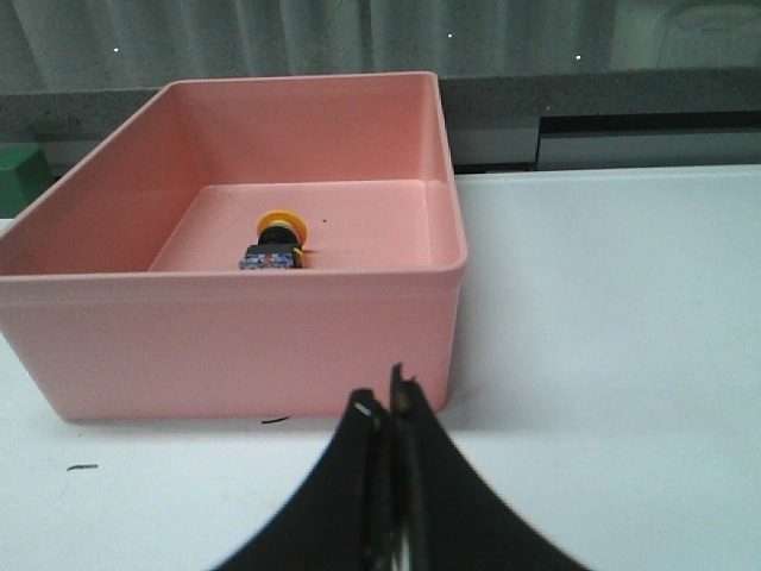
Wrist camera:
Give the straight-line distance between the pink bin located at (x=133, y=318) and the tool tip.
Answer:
201 millimetres from the fingertips.
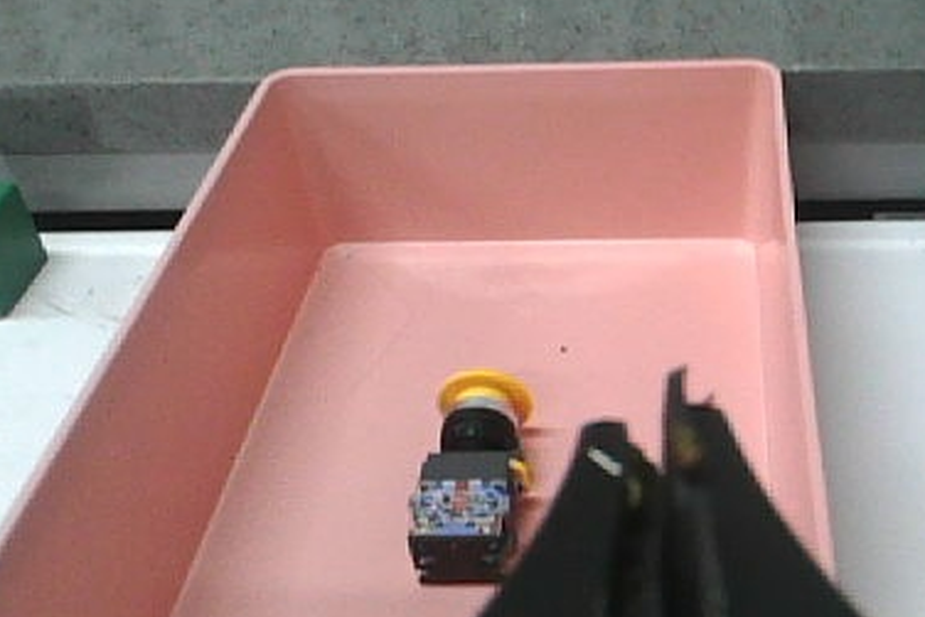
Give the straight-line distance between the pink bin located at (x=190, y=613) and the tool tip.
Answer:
381 millimetres from the fingertips.
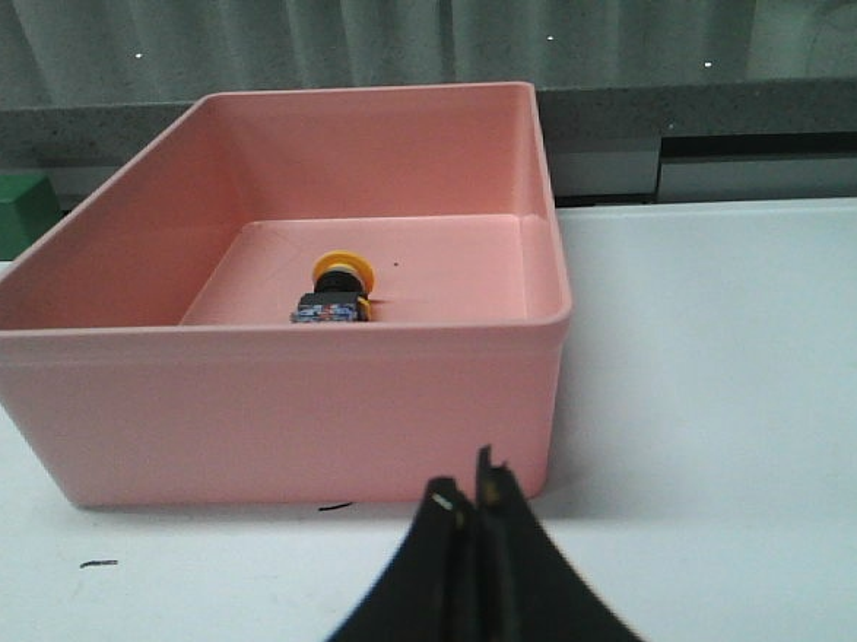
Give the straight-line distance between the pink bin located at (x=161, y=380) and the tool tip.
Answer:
199 millimetres from the fingertips.
